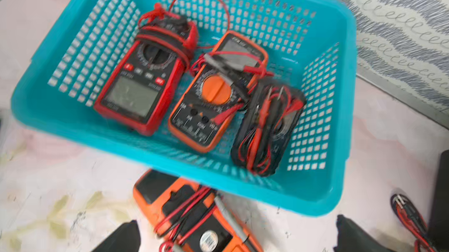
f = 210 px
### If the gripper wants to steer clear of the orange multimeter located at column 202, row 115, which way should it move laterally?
right

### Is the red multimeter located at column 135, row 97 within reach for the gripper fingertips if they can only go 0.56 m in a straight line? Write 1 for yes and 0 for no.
1

